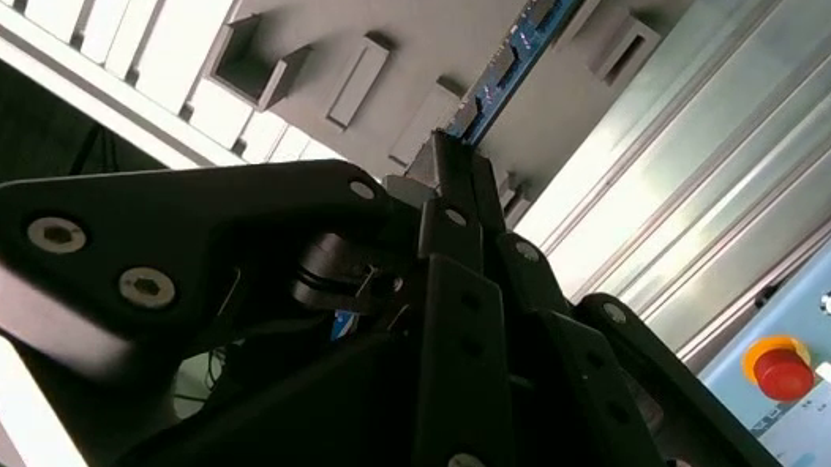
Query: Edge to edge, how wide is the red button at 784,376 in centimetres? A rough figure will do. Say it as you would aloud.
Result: Three centimetres.
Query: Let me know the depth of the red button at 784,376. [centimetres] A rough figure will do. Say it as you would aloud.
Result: Thirty-five centimetres.
